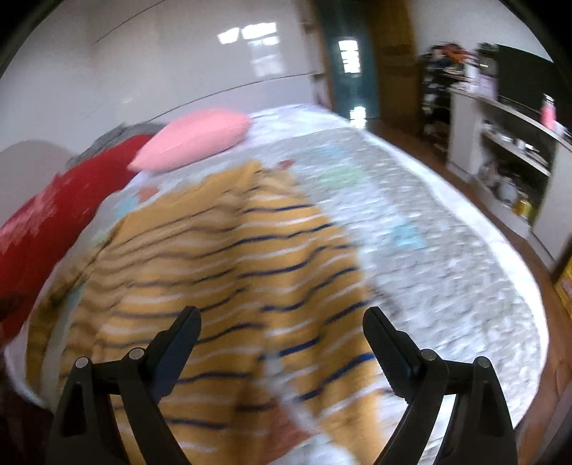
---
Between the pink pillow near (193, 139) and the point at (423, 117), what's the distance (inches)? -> ~87.5 in
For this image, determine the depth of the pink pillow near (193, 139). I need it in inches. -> ~20.1 in
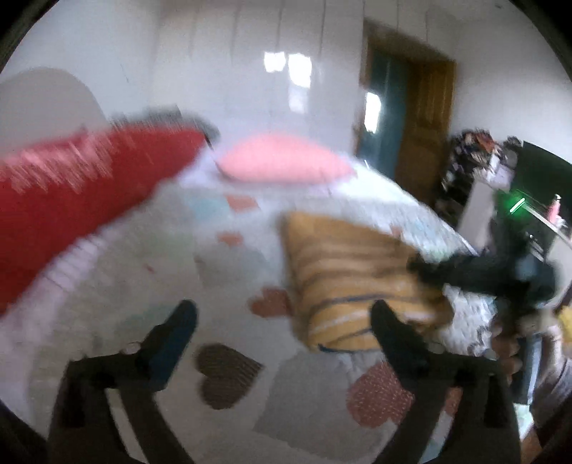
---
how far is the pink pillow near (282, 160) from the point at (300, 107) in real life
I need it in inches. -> ~63.3 in
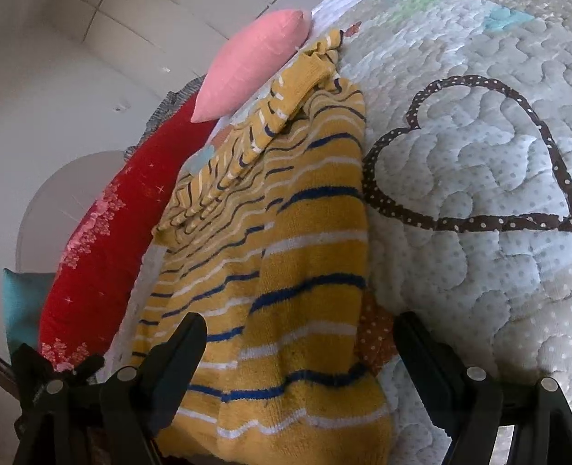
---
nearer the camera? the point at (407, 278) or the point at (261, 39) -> The point at (407, 278)
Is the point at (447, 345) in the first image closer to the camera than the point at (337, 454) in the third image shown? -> No
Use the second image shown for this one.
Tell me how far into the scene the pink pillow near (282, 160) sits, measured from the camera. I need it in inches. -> ~22.7 in
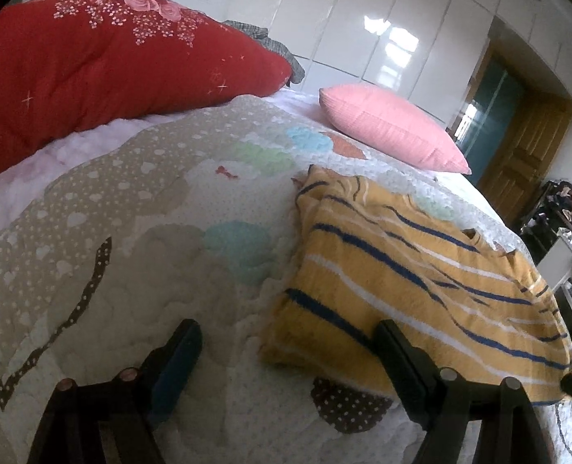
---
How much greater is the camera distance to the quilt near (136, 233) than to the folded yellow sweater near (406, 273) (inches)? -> ~1.1 in
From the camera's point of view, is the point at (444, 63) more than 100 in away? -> No
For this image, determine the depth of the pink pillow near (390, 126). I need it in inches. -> ~19.4 in
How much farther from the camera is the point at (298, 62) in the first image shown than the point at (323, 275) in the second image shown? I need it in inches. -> 49.1 in
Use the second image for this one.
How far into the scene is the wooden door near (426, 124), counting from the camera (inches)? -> ~82.1 in
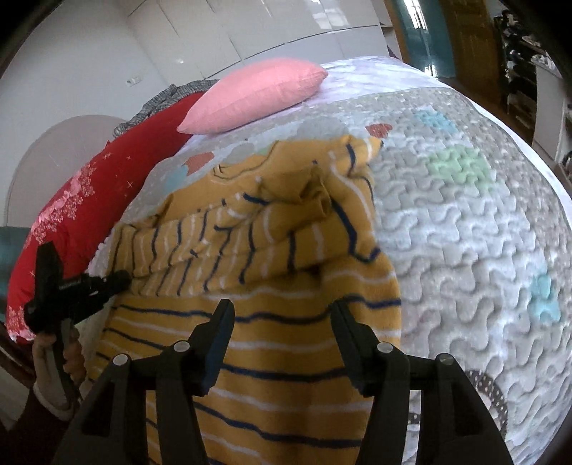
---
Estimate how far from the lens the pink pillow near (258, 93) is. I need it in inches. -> ~16.1 in
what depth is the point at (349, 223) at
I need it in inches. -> ~6.1 in
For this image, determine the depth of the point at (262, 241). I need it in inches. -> ~7.5 in
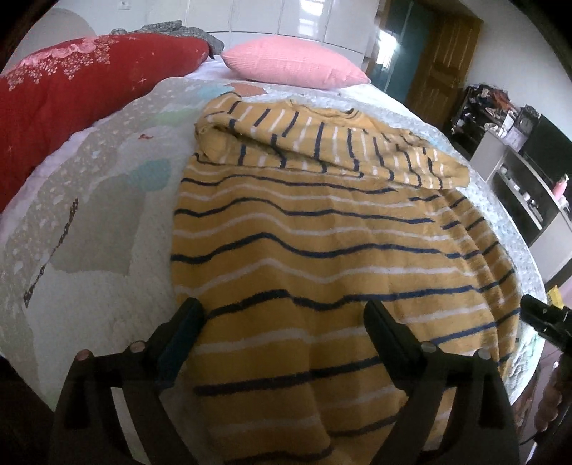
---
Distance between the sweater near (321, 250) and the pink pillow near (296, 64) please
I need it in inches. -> ~21.6 in
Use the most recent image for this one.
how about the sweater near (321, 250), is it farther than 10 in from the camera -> No
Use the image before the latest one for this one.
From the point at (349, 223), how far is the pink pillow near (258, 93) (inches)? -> ~16.9 in
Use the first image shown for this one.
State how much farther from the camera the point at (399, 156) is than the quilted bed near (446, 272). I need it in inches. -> ~6.5 in
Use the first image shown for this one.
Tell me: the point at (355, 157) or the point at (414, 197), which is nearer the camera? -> The point at (414, 197)
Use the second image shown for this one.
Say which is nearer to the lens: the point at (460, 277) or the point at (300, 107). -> The point at (460, 277)
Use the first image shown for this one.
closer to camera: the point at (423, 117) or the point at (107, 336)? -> The point at (107, 336)
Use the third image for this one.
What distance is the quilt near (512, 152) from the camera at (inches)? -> ~3.3 in
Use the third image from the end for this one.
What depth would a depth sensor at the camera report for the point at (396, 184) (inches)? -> ~15.7 in
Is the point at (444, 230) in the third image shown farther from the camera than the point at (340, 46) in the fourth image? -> No
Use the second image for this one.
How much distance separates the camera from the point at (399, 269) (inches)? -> ~9.3 in
